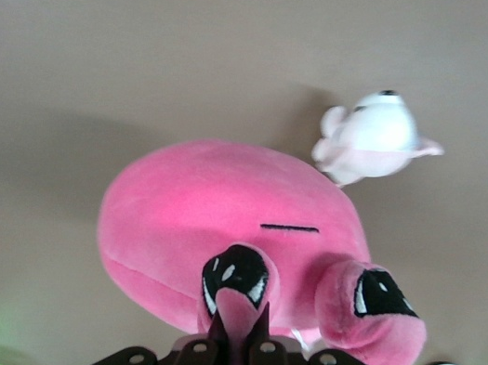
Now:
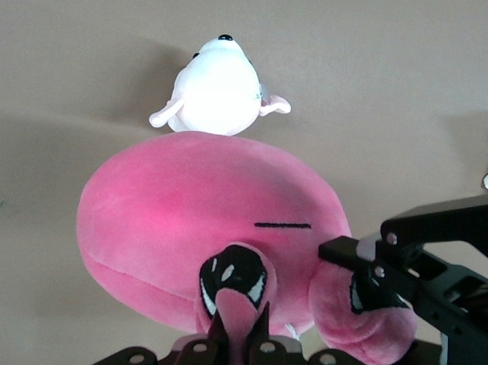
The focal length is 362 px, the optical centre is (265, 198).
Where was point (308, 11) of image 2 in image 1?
[447, 48]
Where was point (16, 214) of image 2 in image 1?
hidden
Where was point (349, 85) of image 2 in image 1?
[481, 114]
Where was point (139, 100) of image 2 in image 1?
[292, 137]
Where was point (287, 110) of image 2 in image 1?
[441, 152]
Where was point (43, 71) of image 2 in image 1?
[220, 117]
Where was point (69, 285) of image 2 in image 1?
hidden
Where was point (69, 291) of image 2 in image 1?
hidden
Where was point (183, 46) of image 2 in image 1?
[332, 89]
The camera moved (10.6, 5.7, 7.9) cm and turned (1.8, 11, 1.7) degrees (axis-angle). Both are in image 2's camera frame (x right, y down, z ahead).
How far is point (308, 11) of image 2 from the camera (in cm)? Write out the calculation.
Match in image 1: (447, 48)
Lens distortion: small
Without the rotation = (447, 48) rotated by (-1.8, -11, -1.7) degrees = (361, 67)
Shift in y = 67 − 11 = 56 px
Pixels from centre = 67 − 198 = -131 px
Depth = (focal length × move down − pixels from centre × move ahead) / shift = (362 × 5.7 − (-131) × 7.9) / 56 = (2063.4 − (-1034.9)) / 56 = 3098.3 / 56 = 55.3 cm
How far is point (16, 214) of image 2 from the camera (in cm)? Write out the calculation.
Match in image 1: hidden, so can't triangulate
Depth by eye ≈ 49.3 cm
